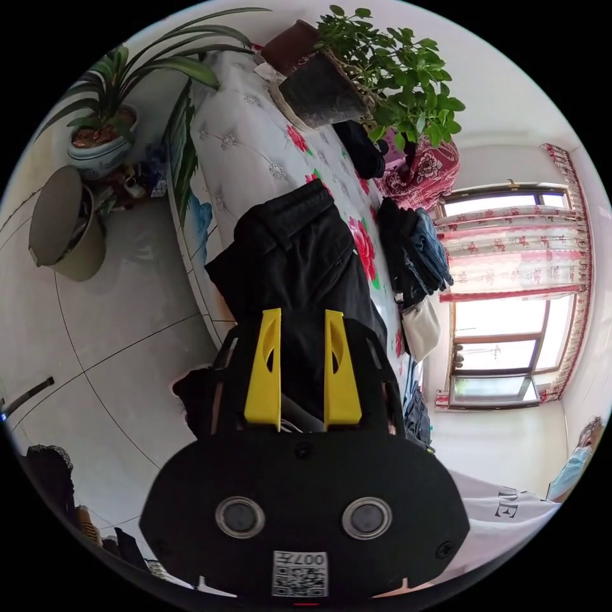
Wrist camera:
distance the spot at pixel [405, 238] and the spot at pixel [337, 183]
[centimetres] Number only.
32.7
distance the spot at pixel [438, 428] and the spot at pixel [435, 209]
[centimetres] Number only.
272.6
distance the spot at pixel [201, 326] and the spot at pixel [414, 257]
[centimetres] Number only.
104.5
How far away from the viewer does the spot at pixel [337, 183] sit? [centimetres] Number only.
39.6
closest to cam between the spot at pixel [435, 209] and the spot at pixel [420, 252]?
spot at pixel [420, 252]
